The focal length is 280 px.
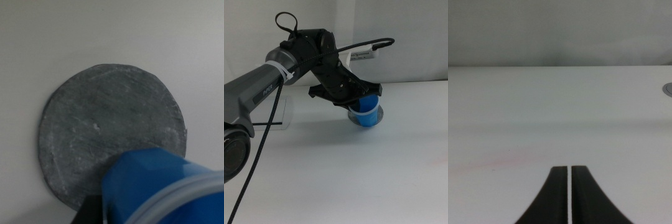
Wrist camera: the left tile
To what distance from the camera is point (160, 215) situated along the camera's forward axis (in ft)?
0.42

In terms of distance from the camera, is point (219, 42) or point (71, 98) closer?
point (71, 98)

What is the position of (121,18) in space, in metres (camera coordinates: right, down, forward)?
(0.006, -0.054, 0.162)

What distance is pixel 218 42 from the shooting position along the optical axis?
0.597 ft

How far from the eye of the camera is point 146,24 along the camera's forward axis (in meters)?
0.17

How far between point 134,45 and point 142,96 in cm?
3.0

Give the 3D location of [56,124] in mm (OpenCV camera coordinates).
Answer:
(-29, 6, 147)

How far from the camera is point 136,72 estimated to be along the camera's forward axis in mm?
161

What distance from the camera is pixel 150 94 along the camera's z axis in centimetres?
16.3

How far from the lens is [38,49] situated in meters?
0.15

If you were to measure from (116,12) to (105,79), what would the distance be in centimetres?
4.0

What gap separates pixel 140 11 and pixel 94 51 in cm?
3.8

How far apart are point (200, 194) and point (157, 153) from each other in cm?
3.1

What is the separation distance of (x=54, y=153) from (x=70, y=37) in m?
0.06

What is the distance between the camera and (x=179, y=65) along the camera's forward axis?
17.3 centimetres

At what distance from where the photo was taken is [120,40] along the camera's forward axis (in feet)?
0.53

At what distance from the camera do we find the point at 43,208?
5.90 inches

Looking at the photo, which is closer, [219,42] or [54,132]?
[54,132]

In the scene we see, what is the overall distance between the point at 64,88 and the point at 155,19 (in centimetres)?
6.9

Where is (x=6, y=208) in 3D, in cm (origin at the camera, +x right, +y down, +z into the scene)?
(-5.4, 5.0, 14.5)
